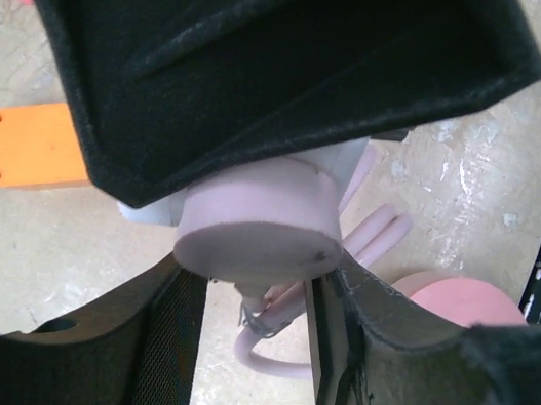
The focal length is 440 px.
Check whether the orange plastic power strip lies right of the TCP. no
How far ahead along the tool axis is the orange plastic power strip from the TCP? ~107mm
